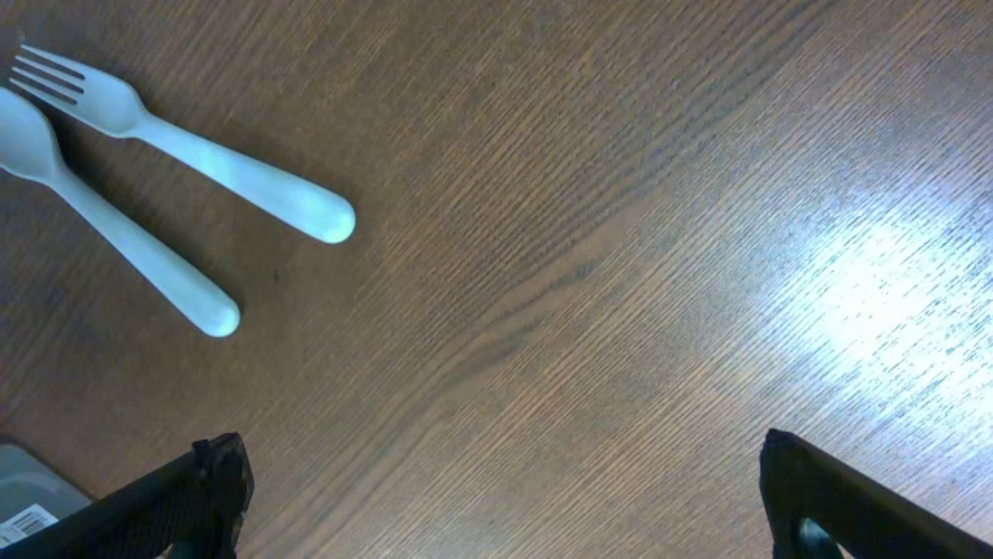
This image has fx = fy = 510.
Which sideways direction is away from the fork at (104, 106) for the gripper, left or right?
(A) right
(B) left
(A)
After the gripper moves 90mm in its pointing direction, are the fingertips beyond the point level with the pale plastic spoon at (33, 162)?
(A) No
(B) Yes
(A)
Should the robot shift its gripper right or left to make more space between the gripper and the pale plastic spoon at (33, 162)?
(A) left
(B) right
(B)
Which vertical direction in image space decreases the gripper's distance from the pale plastic spoon at (33, 162)?
(A) up
(B) down
(A)
Advancing 320mm: do the gripper fingertips stop short of the fork at (104, 106)?
(A) No
(B) Yes
(A)
